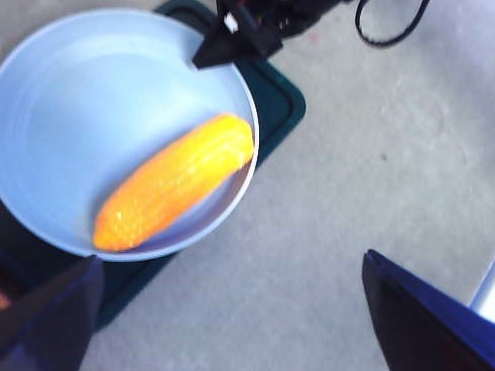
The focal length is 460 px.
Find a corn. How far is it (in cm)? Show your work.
Position in the image: (177, 178)
Endpoints: (94, 244), (247, 123)
Span in the image = √((247 − 94)² + (244 − 123)²) = 195 px
Real span ≈ 13.9 cm
Distance = focal length × real span ÷ span in the image = 460 × 13.9 ÷ 195 = 32.8 cm
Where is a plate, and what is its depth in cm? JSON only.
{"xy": [77, 105], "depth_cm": 36.9}
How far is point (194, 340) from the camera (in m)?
0.33
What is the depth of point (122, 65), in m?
0.39
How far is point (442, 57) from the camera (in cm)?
47.5
